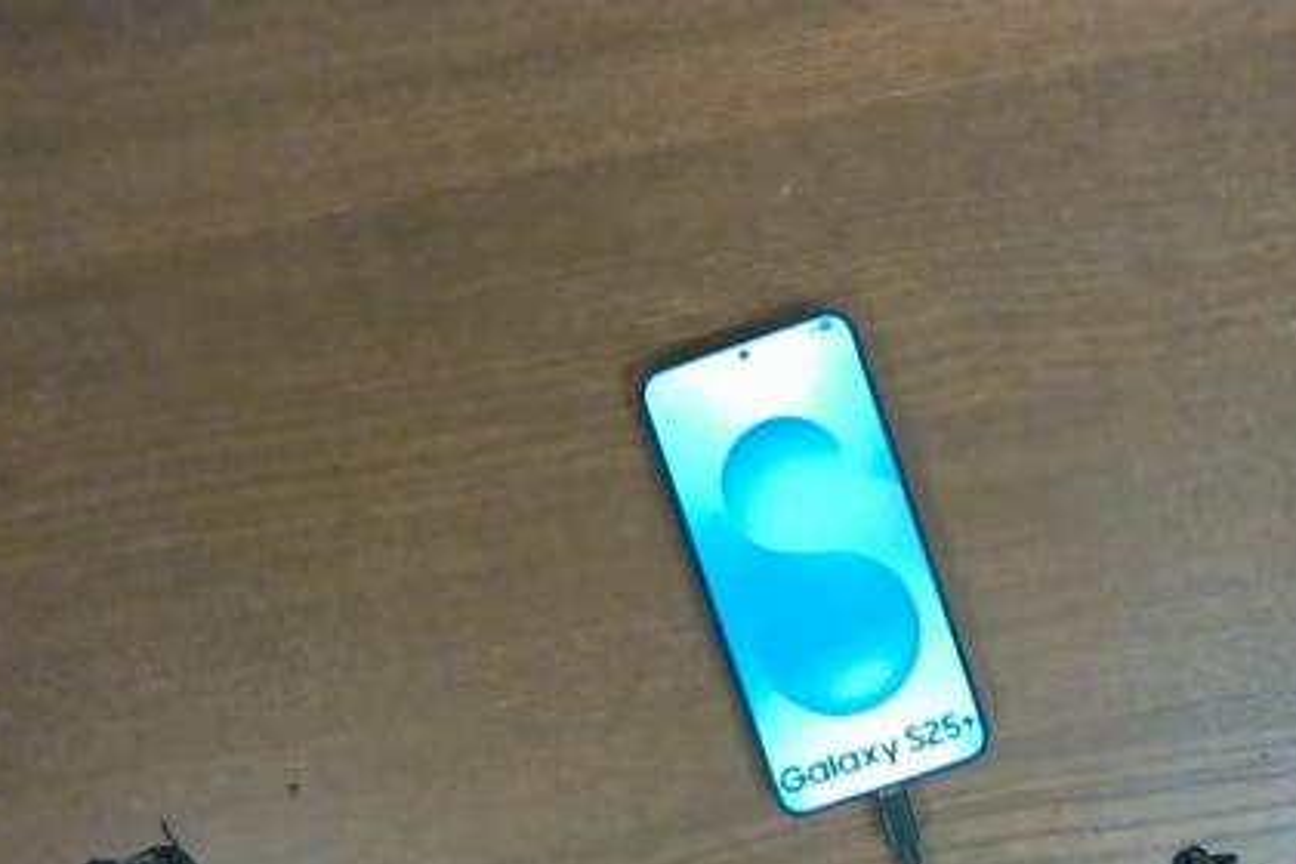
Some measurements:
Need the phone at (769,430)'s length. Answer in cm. About 15.7 cm
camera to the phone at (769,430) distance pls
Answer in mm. About 336 mm
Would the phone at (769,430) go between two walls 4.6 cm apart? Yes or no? No
